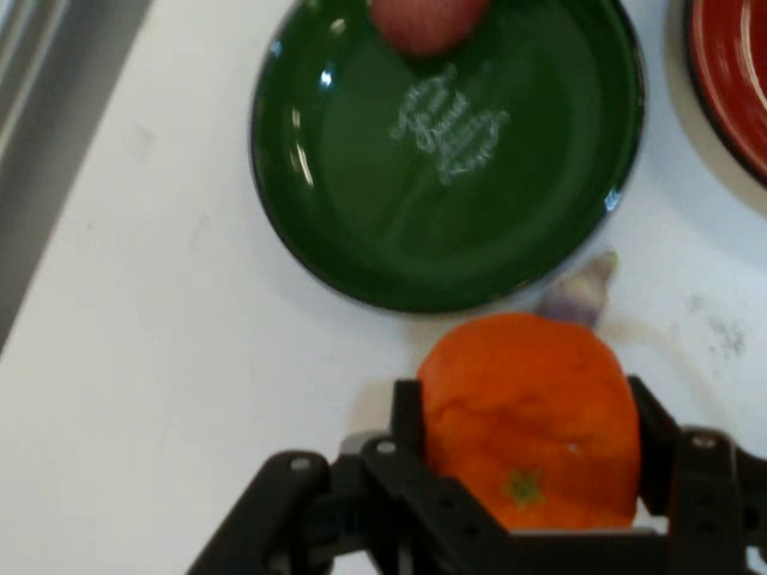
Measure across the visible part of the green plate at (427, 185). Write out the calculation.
Physical size: about 21.9 cm
Opposite edges: (253, 155), (633, 155)
Apparent size = 633 - 253 = 380 px
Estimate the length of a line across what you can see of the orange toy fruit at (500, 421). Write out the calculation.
Physical size: about 4.5 cm
Opposite edges: (425, 423), (637, 419)
Apparent size = sqrt((637 - 425)^2 + (423 - 419)^2) = 212 px
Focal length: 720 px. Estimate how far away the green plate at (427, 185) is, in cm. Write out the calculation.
Depth = focal length * physical size / apparent size = 720 * 21.9 / 380 = 41.5 cm
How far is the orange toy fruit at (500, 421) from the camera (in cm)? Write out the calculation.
Depth = focal length * physical size / apparent size = 720 * 4.5 / 212 = 15.3 cm
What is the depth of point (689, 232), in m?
0.388
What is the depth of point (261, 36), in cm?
47.4
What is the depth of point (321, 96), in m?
0.451
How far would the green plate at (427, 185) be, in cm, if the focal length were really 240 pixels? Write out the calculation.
Depth = focal length * physical size / apparent size = 240 * 21.9 / 380 = 13.8 cm
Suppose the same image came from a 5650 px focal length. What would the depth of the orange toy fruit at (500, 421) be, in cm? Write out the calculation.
Depth = focal length * physical size / apparent size = 5650 * 4.5 / 212 = 119.9 cm
